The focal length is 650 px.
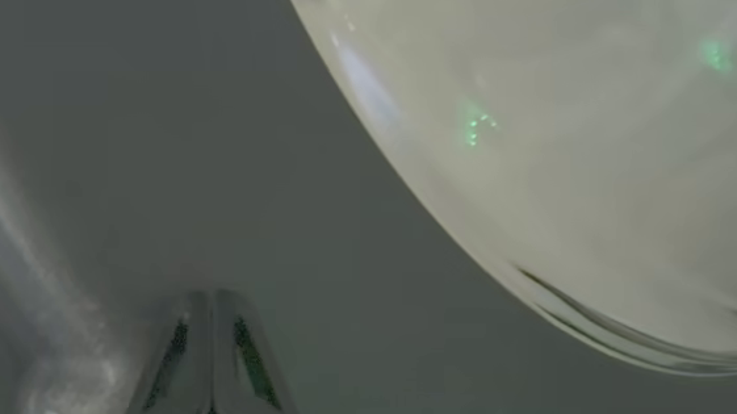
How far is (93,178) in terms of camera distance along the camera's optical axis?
111 millimetres

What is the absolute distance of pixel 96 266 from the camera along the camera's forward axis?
109mm

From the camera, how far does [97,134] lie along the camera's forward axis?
11.2cm

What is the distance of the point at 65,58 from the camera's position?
0.355 feet

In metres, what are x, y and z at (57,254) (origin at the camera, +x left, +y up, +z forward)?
(0.054, -0.009, 0.105)

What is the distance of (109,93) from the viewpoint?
0.371ft

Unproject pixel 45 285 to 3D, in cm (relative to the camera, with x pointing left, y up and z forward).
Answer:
(5.6, -1.4, 10.4)

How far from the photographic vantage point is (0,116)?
101 millimetres

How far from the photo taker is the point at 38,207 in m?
0.105

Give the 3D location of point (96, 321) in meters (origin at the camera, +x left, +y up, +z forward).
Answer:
(0.047, -0.020, 0.106)

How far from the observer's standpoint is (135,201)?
11.5 cm

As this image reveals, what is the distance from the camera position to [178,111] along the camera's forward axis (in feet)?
0.395
